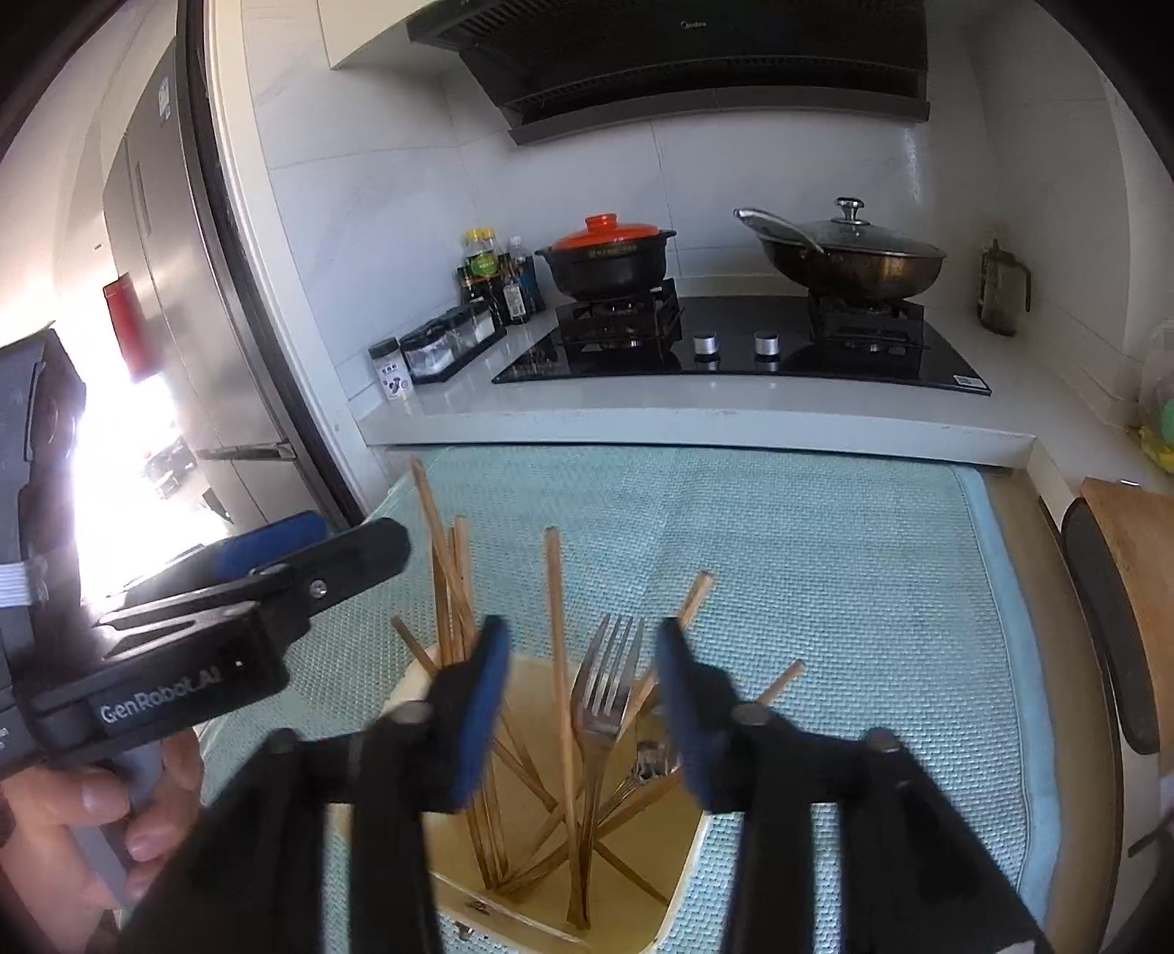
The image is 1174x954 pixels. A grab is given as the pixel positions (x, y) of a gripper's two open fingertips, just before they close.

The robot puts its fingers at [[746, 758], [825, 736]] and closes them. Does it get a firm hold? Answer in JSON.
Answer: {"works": false, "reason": "slips"}

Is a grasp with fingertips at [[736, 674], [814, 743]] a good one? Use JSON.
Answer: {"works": true}

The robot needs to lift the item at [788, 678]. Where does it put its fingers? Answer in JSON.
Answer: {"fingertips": [[756, 687], [798, 726]]}

